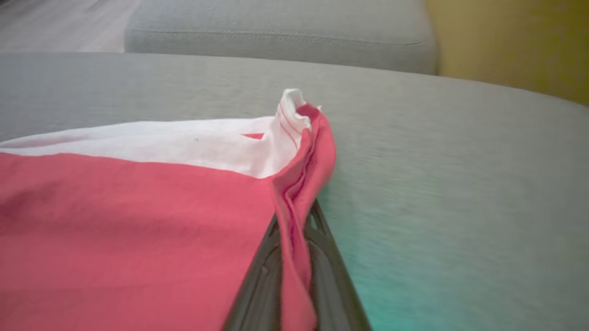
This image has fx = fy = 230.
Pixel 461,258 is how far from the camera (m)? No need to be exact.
approximately 0.13 m
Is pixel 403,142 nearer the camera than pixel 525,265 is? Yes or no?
no
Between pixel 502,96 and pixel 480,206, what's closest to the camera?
pixel 480,206
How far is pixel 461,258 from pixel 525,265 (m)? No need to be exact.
approximately 0.04 m
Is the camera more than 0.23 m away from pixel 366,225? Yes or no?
no
